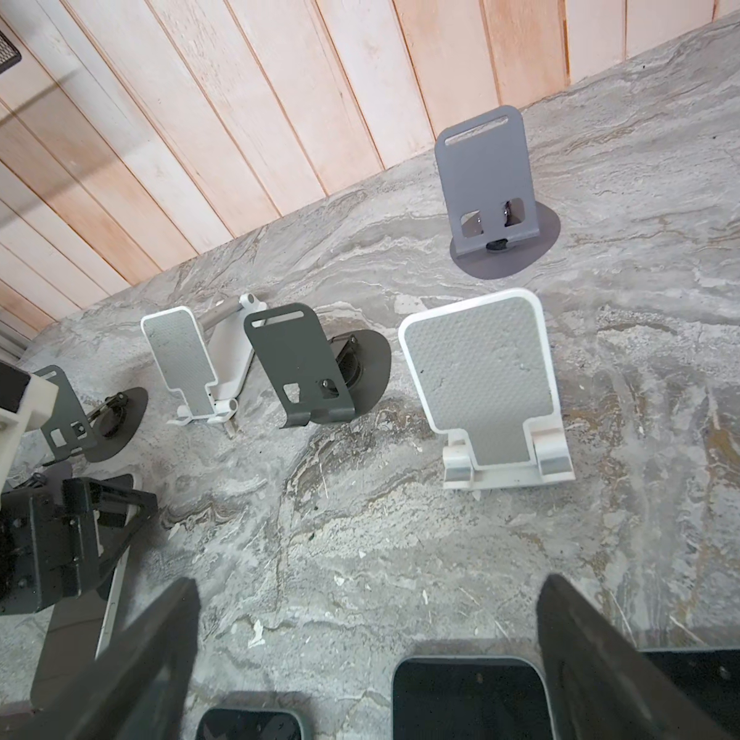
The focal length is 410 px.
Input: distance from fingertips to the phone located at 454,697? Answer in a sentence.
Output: It measures 13.3 cm.
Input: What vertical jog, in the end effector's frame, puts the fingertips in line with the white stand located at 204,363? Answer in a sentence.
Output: Move 7.4 cm down.
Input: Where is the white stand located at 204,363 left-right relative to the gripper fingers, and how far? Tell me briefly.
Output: Estimate: 13.6 cm to the left.
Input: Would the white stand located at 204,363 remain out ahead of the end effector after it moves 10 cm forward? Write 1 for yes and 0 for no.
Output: 1
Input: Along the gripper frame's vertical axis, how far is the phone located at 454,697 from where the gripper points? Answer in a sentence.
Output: Shift 12.0 cm down.
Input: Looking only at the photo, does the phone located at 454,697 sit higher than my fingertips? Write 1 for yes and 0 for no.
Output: 0.
